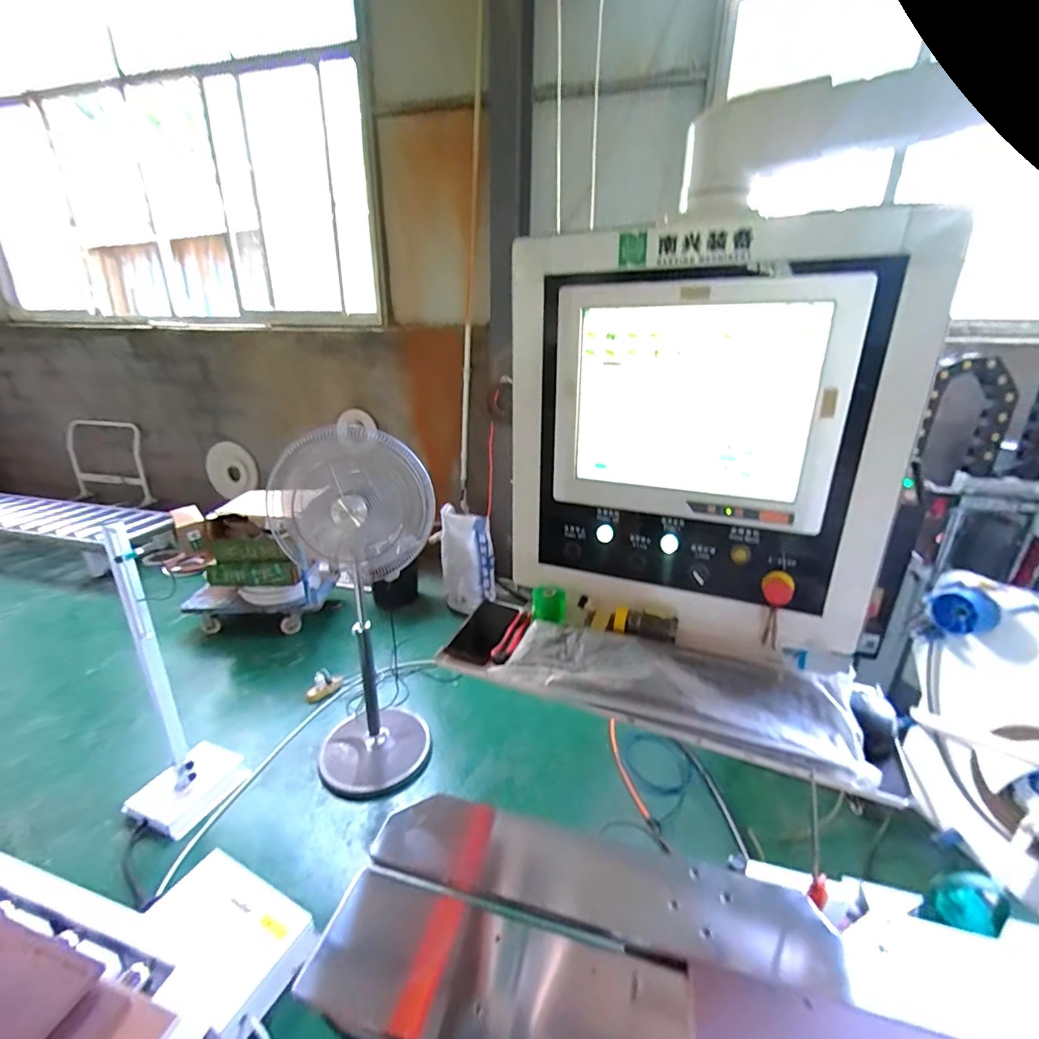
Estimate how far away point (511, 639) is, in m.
0.850
